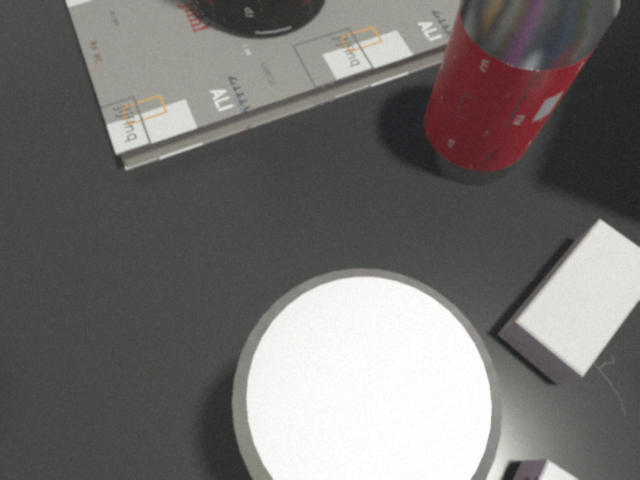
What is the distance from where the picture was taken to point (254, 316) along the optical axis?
9.99 inches

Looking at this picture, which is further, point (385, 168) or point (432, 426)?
point (385, 168)

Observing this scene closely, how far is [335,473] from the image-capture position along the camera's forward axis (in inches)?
4.49

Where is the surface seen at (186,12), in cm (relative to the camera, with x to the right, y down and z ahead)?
(-8.3, -14.1, 31.5)

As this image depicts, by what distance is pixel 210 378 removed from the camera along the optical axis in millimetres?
241

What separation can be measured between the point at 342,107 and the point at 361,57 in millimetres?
31

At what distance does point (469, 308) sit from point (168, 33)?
23.6 cm

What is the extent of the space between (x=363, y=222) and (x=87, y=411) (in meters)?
0.163

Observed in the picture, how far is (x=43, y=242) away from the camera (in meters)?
0.269

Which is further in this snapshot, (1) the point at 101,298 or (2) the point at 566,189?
(2) the point at 566,189

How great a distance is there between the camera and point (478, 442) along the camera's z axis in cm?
11.7

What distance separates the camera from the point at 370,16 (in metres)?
0.316

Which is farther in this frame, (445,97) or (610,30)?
(610,30)

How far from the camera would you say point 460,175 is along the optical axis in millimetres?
280

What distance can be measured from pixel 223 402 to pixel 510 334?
0.138 m

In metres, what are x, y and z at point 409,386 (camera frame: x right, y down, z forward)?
(0.021, 0.035, 0.122)

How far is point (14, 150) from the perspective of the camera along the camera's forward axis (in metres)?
0.292

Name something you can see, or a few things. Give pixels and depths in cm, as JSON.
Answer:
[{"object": "can", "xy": [366, 385], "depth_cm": 12.2}]
